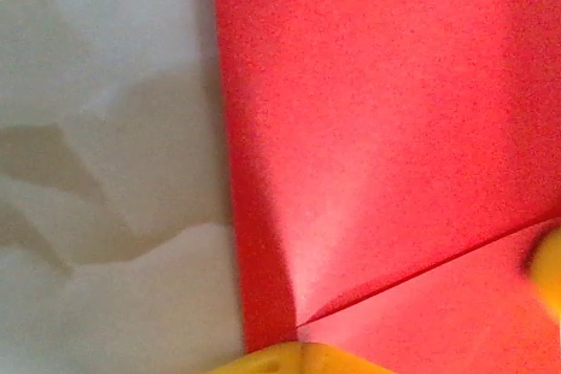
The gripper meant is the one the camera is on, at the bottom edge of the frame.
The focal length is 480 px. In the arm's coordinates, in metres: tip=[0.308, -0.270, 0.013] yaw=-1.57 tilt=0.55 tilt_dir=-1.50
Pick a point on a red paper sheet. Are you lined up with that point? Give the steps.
Red paper sheet: at (418, 50)
Where the gripper would land: (298, 364)
Offset right in the image ~ 0.022 m
Offset up in the image ~ 0.059 m
Image right, in the arm's axes = (cos(yaw), sin(yaw)) = (cos(-1.57), sin(-1.57)) = (0.001, -1.000)
Image up, in the arm's axes = (-sin(yaw), cos(yaw)) = (1.000, 0.001)
Move = offset right * image right + offset up * image up = 0.022 * (0.001, -1.000) + 0.059 * (1.000, 0.001) = (0.059, -0.022) m
Goal = tip + move = (0.308, -0.270) + (0.059, -0.022) = (0.367, -0.292) m
Length of the move = sqrt(0.059**2 + (-0.022)**2) = 0.063 m
Lined up (within 0.02 m)? 0.063 >= 0.02, so no
